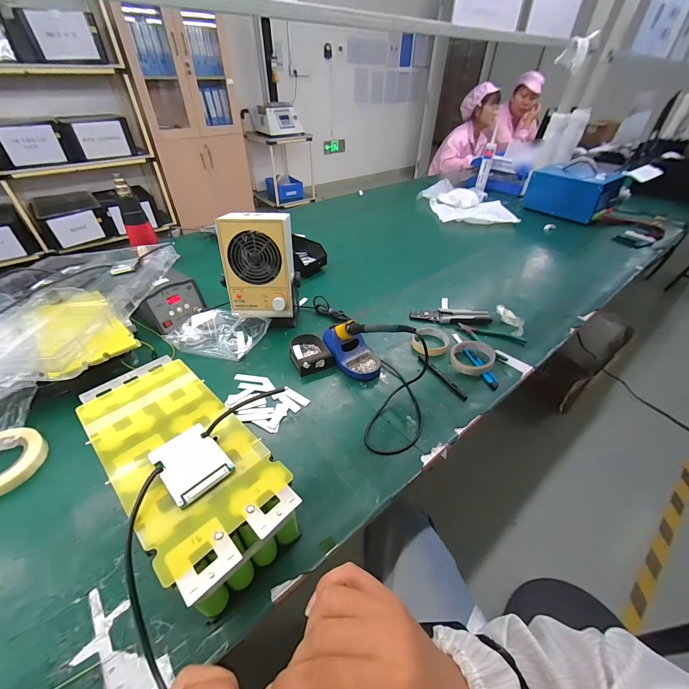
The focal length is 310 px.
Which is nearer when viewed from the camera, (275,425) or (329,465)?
(329,465)

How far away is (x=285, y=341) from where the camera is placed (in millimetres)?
727

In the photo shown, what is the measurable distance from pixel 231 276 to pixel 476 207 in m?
1.110

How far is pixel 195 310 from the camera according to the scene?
2.520ft

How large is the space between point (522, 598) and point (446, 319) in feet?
2.637

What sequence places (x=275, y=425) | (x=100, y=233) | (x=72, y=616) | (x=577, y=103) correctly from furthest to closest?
(x=100, y=233)
(x=577, y=103)
(x=275, y=425)
(x=72, y=616)

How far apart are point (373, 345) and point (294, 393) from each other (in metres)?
0.217

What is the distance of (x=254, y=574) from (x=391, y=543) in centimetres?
27.3

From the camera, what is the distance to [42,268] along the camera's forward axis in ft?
2.545

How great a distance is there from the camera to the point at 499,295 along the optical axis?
50.72 inches

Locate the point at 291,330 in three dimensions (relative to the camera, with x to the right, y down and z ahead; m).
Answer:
(-0.128, -0.030, 0.758)

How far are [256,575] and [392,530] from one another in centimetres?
27.6

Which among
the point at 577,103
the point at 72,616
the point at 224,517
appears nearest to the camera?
the point at 224,517

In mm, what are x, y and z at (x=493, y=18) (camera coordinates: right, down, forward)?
(370, -804, 818)

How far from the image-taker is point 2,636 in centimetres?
32.2

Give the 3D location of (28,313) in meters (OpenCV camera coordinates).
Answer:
(-0.601, -0.056, 0.592)

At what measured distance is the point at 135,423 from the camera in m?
0.381

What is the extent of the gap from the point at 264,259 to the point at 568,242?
107.3cm

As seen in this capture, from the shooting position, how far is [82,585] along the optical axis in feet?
1.186

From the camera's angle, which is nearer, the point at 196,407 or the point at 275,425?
the point at 196,407

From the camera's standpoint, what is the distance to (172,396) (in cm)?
41.4

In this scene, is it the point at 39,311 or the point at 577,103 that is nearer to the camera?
the point at 39,311

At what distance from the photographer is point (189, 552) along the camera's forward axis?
27.0cm
